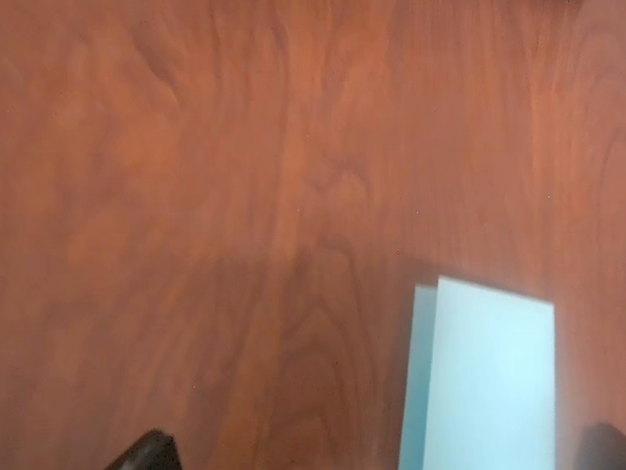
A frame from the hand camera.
Input: What distance is the square paper @ (487, 399) from the camera at?
A) 143 millimeters B) 299 millimeters
Output: A
Input: Tell me: the spot at (512, 47) or the spot at (351, 441), which is nearer the camera?
A) the spot at (512, 47) B) the spot at (351, 441)
Output: B
Input: Quick one: depth of the spot at (353, 247)?
A) 172 millimeters B) 114 millimeters
Output: A
Input: Give the depth of the spot at (433, 288) relative to the camera.
A) 398 millimeters B) 167 millimeters C) 258 millimeters D) 108 millimeters
Output: B
Input: How far off is the spot at (623, 34) from the square paper @ (487, 399)?
A) 137 millimeters B) 67 millimeters C) 96 millimeters D) 195 millimeters
Output: D
